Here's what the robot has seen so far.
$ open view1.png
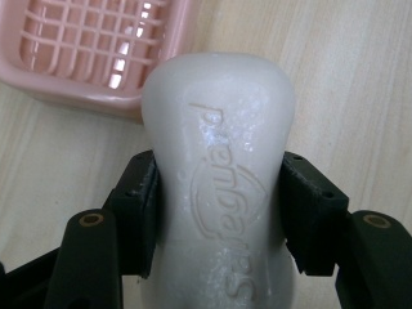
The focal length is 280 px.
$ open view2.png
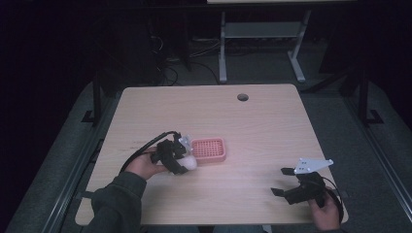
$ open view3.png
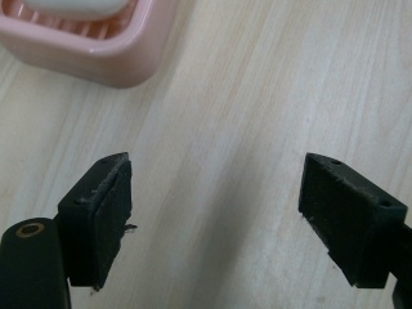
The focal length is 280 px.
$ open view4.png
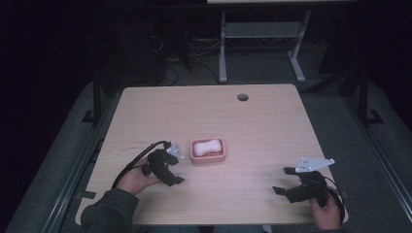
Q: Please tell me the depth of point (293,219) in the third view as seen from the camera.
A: approximately 142 mm
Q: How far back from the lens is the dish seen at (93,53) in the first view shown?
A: approximately 132 mm
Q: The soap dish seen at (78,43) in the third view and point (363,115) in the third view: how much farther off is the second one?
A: approximately 37 mm
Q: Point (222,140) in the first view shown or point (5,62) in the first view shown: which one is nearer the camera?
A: point (222,140) in the first view shown
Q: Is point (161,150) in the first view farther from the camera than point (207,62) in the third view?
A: no
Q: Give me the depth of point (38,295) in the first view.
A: approximately 59 mm
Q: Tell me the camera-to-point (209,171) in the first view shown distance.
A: approximately 73 mm
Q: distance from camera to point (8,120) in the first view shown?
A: approximately 144 mm
